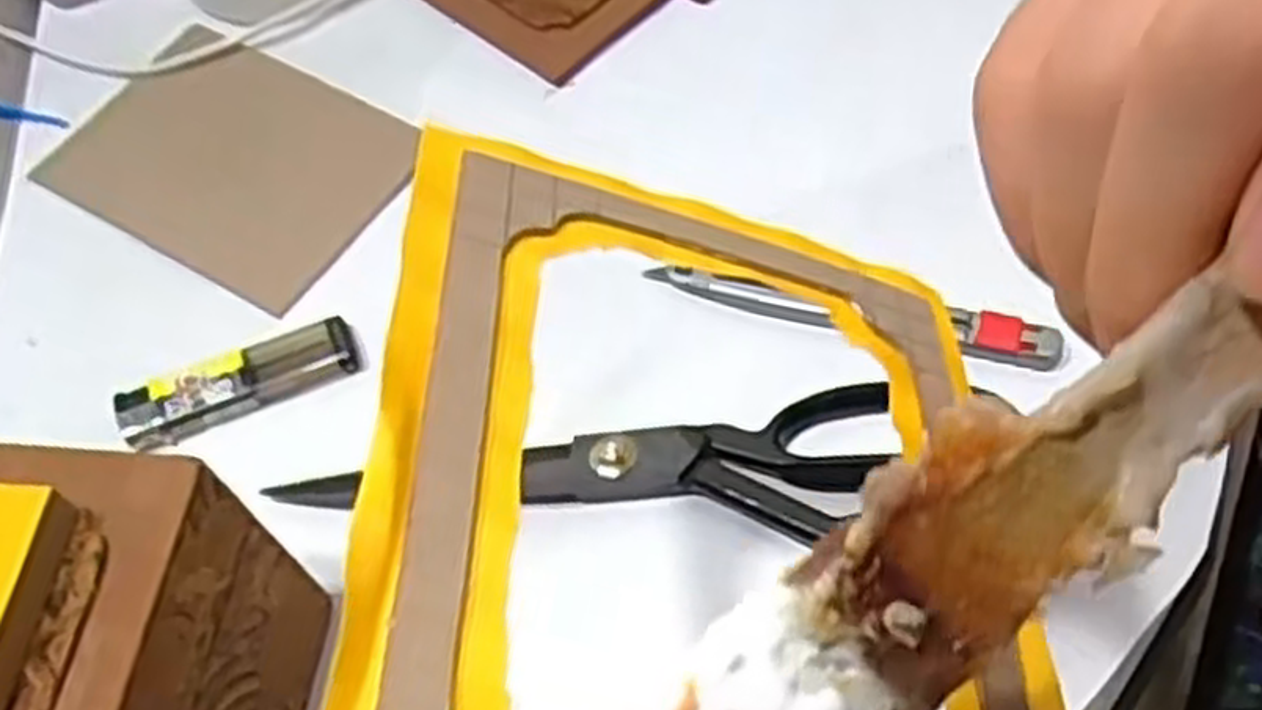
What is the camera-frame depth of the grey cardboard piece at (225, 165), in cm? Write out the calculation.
Opposite edges: (33, 177), (417, 133)
True size across the line of sight ~ 15.4 cm
Size in pixels = sqrt((417 - 33)**2 + (177 - 133)**2) = 387 px
Focal length ~ 1170 px
Distance = focal length * true size / size in pixels = 1170 * 15.4 / 387 = 46.6 cm
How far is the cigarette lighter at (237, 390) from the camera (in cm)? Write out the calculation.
Opposite edges: (118, 428), (357, 339)
True size across the line of sight ~ 9.0 cm
Size in pixels = sqrt((357 - 118)**2 + (428 - 339)**2) = 255 px
Distance = focal length * true size / size in pixels = 1170 * 9.0 / 255 = 41.3 cm
